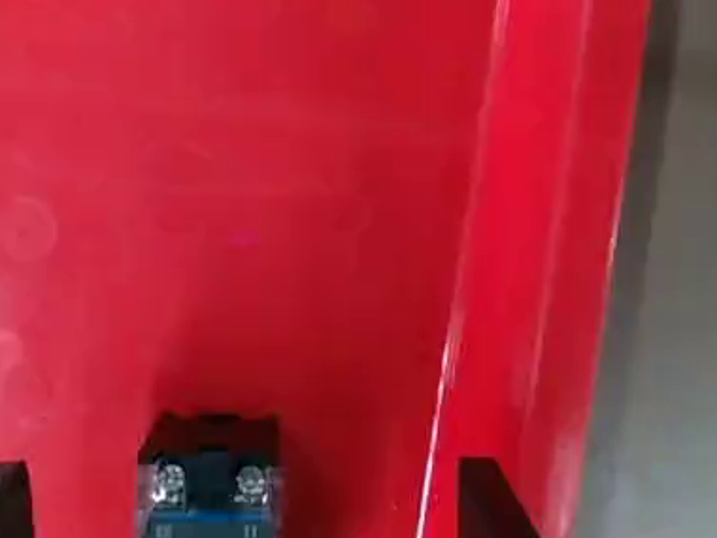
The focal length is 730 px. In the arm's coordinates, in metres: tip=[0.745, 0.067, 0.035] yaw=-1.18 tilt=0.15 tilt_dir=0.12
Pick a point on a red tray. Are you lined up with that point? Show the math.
Red tray: at (63, 36)
Where the gripper would land: (251, 466)
Error right in the image: about -0.046 m
Error up in the image: about 0.098 m
Image right, in the arm's axes = (cos(yaw), sin(yaw)) = (cos(-1.18), sin(-1.18)) = (0.381, -0.925)
Image up, in the arm's axes = (-sin(yaw), cos(yaw)) = (0.925, 0.381)
Move = error right * image right + error up * image up = -0.046 * (0.381, -0.925) + 0.098 * (0.925, 0.381) = (0.073, 0.080) m
Goal = tip + move = (0.745, 0.067) + (0.073, 0.080) = (0.818, 0.147) m
Distance to move = sqrt(0.073^2 + 0.080^2) = 0.108 m
Lined up (within 0.02 m)? 0.108 >= 0.02, so no
